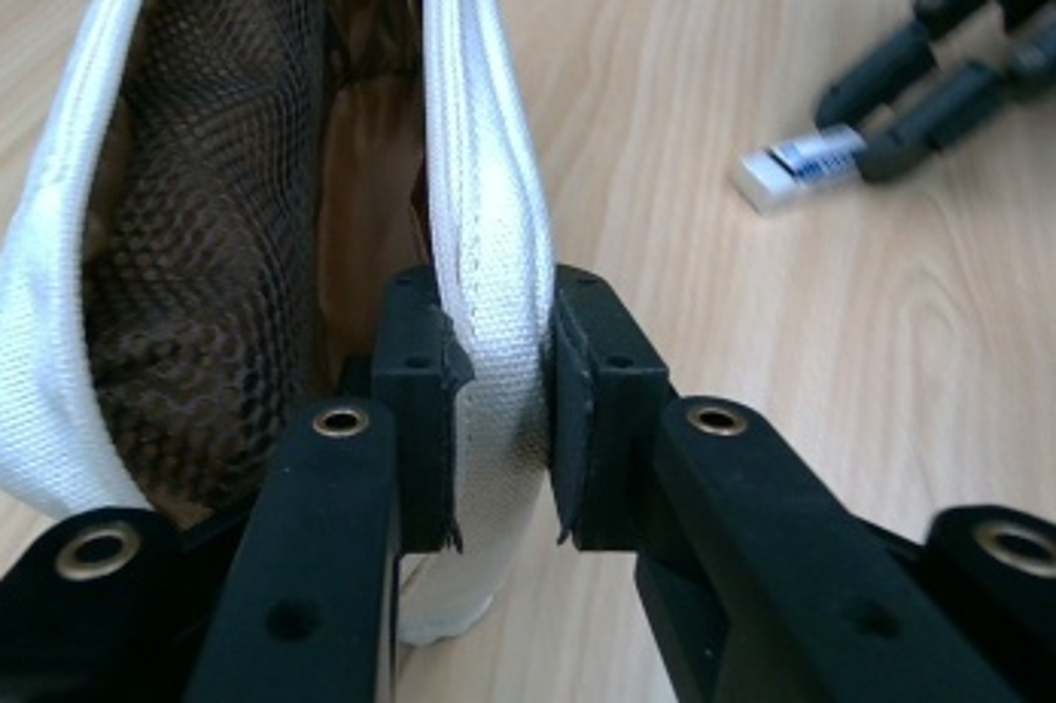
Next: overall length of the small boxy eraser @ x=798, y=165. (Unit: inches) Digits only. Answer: 1.6
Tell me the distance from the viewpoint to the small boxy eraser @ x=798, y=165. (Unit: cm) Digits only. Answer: 21.5
